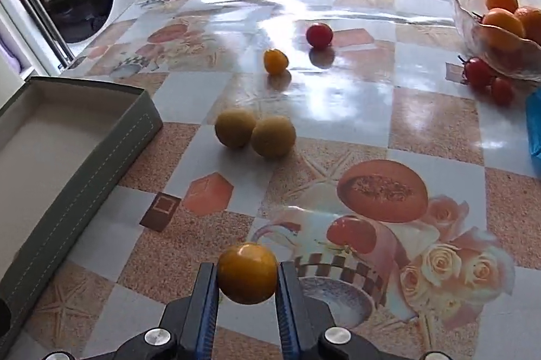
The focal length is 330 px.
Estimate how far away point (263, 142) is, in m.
0.197
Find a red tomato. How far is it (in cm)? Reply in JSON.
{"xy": [319, 34], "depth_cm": 25.0}
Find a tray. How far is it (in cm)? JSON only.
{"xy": [80, 178], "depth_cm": 19.3}
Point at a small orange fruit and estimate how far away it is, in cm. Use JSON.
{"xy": [275, 60], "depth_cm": 24.5}
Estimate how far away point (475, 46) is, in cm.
20.8
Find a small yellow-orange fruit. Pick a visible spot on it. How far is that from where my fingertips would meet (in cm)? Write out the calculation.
Where the fingertips would meet: pixel (246, 282), depth ≈ 12.9 cm
Small yellow-orange fruit: pixel (248, 273), depth ≈ 11.1 cm
Ahead = object depth - fingertip depth = 11.1 - 12.9 = -1.8 cm
Right of the fingertips ≈ 0.0 cm
Down from the fingertips ≈ -0.9 cm
Straight-line distance = sqrt(ahead^2 + right^2 + down^2) = sqrt((-1.8)^2 + 0.0^2 + (-0.9)^2) = 2.0 cm
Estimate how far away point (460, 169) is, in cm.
17.1
